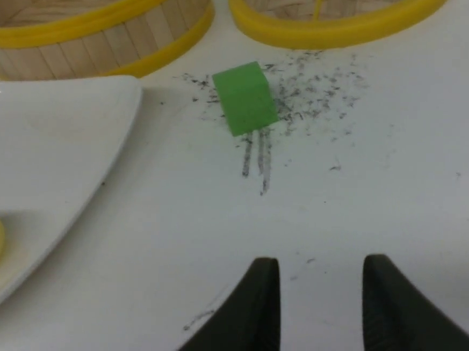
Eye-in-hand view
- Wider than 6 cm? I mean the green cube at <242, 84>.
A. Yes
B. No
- B.
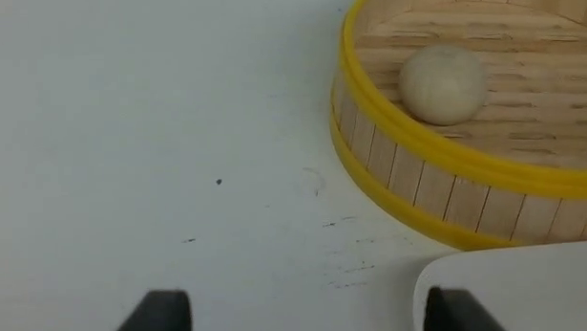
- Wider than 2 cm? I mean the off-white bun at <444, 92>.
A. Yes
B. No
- A.
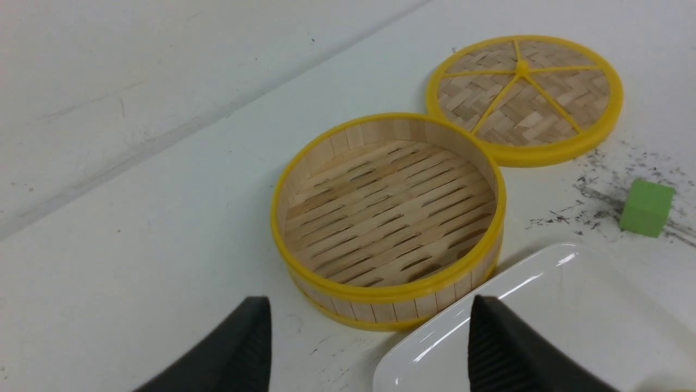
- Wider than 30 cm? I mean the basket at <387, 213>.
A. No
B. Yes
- A.
